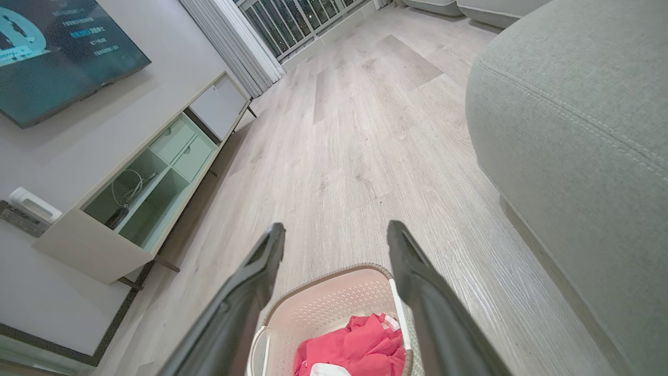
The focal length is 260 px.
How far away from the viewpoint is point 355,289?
550mm

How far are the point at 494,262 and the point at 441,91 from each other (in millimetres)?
811

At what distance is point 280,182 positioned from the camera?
1349mm

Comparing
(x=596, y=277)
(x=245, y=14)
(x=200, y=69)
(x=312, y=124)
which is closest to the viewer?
(x=596, y=277)

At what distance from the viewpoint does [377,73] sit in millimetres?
1692

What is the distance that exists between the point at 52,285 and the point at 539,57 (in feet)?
6.070

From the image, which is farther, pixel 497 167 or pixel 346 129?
pixel 346 129

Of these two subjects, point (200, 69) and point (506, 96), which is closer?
point (506, 96)

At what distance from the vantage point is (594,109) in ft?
0.766

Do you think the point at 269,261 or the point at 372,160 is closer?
the point at 269,261

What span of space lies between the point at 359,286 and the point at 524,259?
0.328 meters

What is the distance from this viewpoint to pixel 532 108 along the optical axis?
0.295m

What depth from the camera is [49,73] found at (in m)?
1.359

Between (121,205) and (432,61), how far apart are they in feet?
5.853

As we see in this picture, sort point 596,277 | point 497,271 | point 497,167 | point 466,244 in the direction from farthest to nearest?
point 466,244 → point 497,271 → point 497,167 → point 596,277

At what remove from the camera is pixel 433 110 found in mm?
1030

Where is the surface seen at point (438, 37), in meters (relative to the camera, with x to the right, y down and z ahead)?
(0.629, -0.888, 1.526)

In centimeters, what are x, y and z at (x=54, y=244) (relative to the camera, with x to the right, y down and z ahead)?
(-122.1, 25.0, 108.4)

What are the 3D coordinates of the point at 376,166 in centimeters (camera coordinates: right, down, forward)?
(16.4, -7.8, 98.8)

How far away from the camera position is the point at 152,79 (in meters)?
2.152

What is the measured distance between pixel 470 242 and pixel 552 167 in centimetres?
34.5

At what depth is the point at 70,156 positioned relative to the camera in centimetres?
136.3

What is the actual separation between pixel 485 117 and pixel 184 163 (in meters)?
1.646
